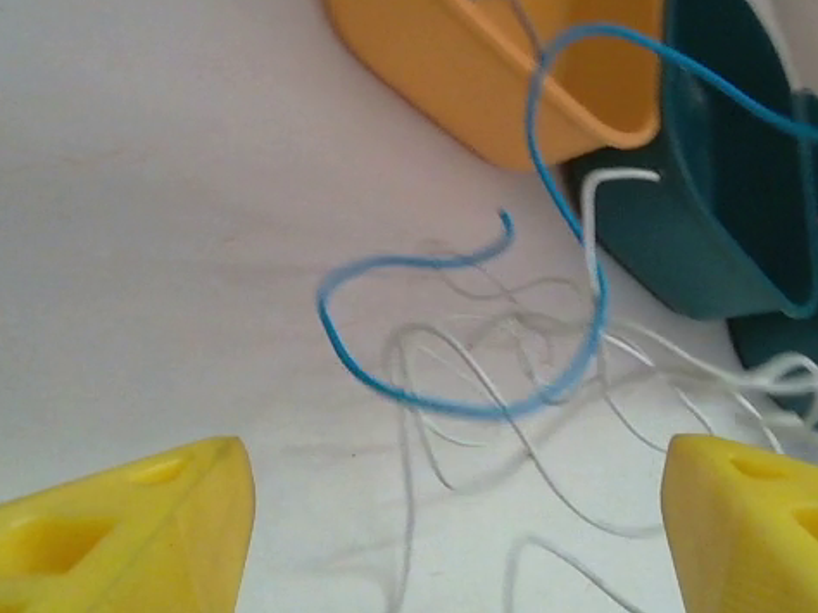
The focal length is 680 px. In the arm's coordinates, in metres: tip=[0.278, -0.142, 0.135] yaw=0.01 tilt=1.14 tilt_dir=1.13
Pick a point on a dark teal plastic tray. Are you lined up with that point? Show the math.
Dark teal plastic tray: pixel (711, 237)
Going straight down, the gripper lands at: (135, 526)
Offset right in the picture ≈ 0.208 m
Offset up in the picture ≈ 0.128 m
Picture right, in the arm's axes = (cos(yaw), sin(yaw)) = (cos(0.01), sin(0.01)) = (1.000, 0.010)
Picture up, in the arm's axes = (-sin(yaw), cos(yaw)) = (-0.010, 1.000)
Move = offset right × picture right + offset up × picture up = 0.208 × (1.000, 0.010) + 0.128 × (-0.010, 1.000) = (0.207, 0.130) m
Goal = tip + move = (0.278, -0.142) + (0.207, 0.130) = (0.485, -0.012) m
Length of the move = √(0.207² + 0.130²) = 0.244 m
Lined up (within 0.02 m)? 0.244 ≥ 0.02, so no
